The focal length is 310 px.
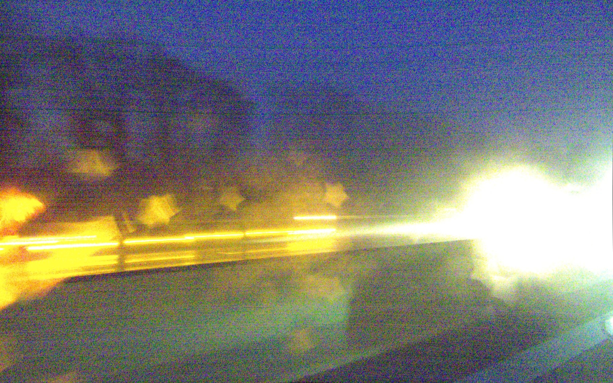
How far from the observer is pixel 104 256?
12.2 meters

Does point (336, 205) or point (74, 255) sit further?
point (336, 205)

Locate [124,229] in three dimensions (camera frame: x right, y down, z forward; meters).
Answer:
(-7.40, 1.36, 12.66)

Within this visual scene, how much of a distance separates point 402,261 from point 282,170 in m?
38.5

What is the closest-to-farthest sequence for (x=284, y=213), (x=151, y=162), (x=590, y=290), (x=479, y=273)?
(x=479, y=273) < (x=590, y=290) < (x=284, y=213) < (x=151, y=162)

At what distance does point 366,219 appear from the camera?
37604mm

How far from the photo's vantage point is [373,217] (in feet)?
126

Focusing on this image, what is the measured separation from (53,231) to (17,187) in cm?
184

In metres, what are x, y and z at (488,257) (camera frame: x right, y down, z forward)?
(2.52, 0.86, 4.41)

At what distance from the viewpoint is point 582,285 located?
5361mm

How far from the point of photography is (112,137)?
42.6 meters

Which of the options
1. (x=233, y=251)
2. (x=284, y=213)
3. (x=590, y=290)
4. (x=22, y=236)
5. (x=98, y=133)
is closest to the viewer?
(x=590, y=290)

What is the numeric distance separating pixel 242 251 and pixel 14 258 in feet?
26.8

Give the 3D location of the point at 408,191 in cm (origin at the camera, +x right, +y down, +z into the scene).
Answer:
(1593, -35, 5037)

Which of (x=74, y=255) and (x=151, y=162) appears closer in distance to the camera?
(x=74, y=255)

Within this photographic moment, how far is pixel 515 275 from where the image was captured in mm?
4730

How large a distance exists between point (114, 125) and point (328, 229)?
126ft

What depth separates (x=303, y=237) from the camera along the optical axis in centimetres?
1700

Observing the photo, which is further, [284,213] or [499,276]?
[284,213]

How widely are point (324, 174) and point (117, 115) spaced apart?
29095 millimetres

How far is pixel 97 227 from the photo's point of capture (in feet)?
40.0

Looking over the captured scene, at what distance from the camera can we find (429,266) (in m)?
3.82

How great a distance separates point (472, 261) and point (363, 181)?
43011 mm
